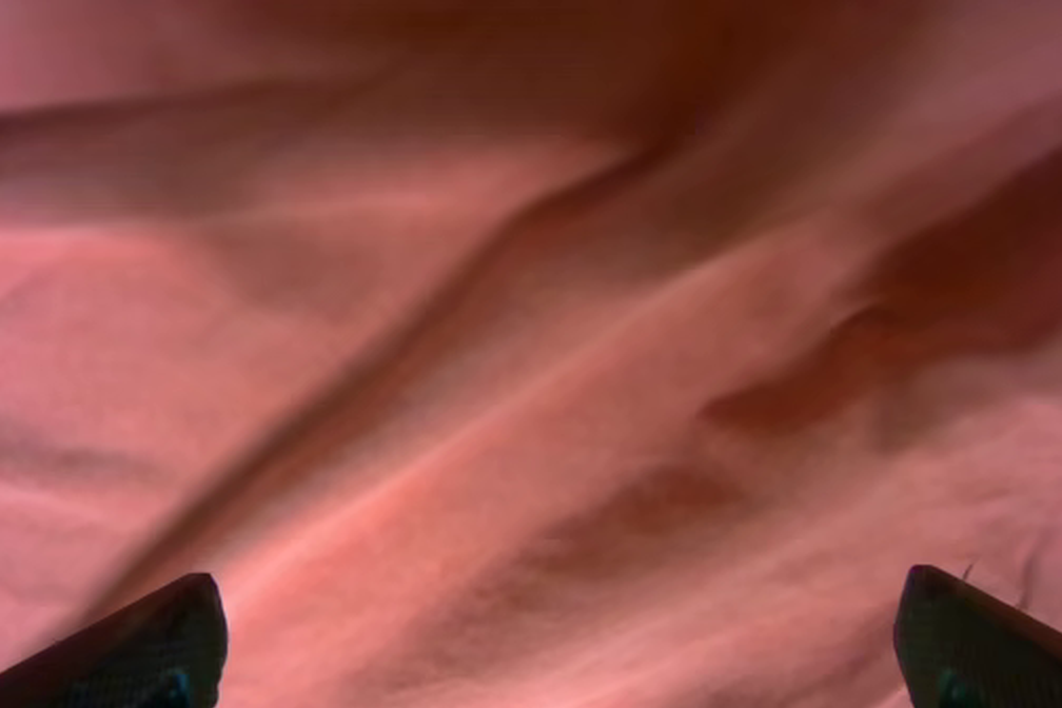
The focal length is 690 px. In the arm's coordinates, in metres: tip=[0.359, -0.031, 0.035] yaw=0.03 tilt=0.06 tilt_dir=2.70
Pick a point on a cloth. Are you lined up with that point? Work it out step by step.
Cloth: pixel (557, 325)
Where the gripper would land: (566, 458)
Gap right in the picture ≈ -0.001 m
Gap up in the picture ≈ 0.028 m
Picture right, in the arm's axes = (cos(yaw), sin(yaw)) = (cos(0.03), sin(0.03)) = (1.000, 0.030)
Picture up, in the arm's axes = (-sin(yaw), cos(yaw)) = (-0.030, 1.000)
Move = gap right × picture right + gap up × picture up = -0.001 × (1.000, 0.030) + 0.028 × (-0.030, 1.000) = (-0.002, 0.028) m
New position = tip + move = (0.359, -0.031) + (-0.002, 0.028) = (0.357, -0.003) m
Length of the move = √((-0.002)² + 0.028²) = 0.028 m
Lined up (within 0.02 m)? 0.028 ≥ 0.02, so no
